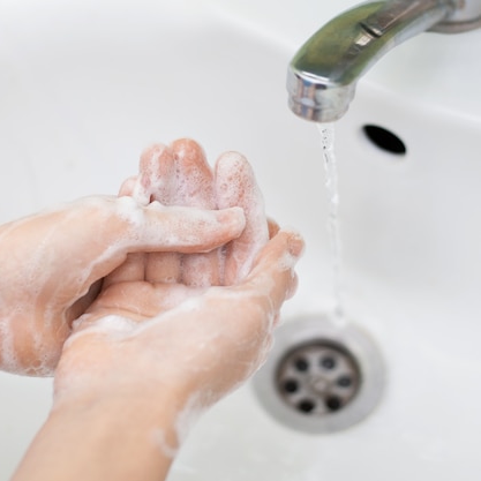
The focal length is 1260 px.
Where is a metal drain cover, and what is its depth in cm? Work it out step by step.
Location: (321, 375)
Endpoints: (254, 386), (383, 366)
Span in the image = √((383 − 254)² + (386 − 366)²) = 131 px
True span ≈ 6.5 cm
Distance from the camera = focal length × true span / span in the image = 1260 × 6.5 / 131 = 62.5 cm
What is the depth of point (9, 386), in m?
0.61
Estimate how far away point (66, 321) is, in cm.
52.5
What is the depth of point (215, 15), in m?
0.59
